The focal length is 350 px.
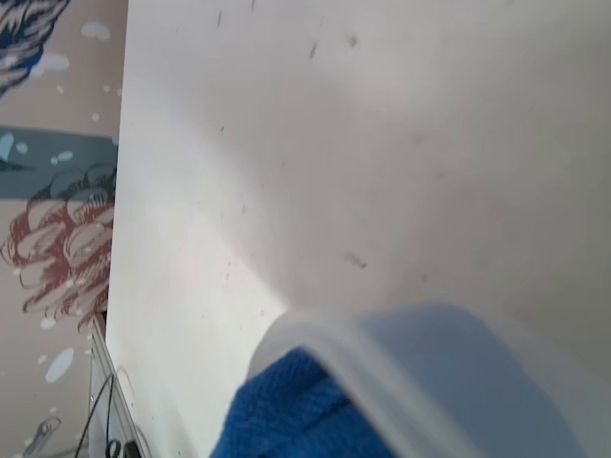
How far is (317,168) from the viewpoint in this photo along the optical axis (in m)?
0.177

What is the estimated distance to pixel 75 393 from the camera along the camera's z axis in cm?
63.0

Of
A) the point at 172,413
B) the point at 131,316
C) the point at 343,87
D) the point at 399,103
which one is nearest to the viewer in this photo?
the point at 399,103

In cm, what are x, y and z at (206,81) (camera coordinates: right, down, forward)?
(-7.1, -9.8, 26.2)

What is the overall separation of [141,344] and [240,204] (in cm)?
26.7

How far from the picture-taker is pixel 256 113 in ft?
0.708

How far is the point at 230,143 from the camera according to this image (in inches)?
9.42

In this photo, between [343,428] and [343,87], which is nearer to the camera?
[343,428]

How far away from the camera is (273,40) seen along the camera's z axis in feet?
0.657

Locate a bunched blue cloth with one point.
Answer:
[296, 414]

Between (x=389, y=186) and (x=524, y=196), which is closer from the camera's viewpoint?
(x=524, y=196)

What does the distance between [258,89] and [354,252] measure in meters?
0.113

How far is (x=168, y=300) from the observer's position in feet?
1.105

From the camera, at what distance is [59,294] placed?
0.534m

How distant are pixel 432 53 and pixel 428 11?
0.015 m

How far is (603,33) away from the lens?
0.092 meters

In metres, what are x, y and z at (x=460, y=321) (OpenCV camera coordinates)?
(0.056, 0.031, 0.122)

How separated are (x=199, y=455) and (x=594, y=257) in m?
0.316
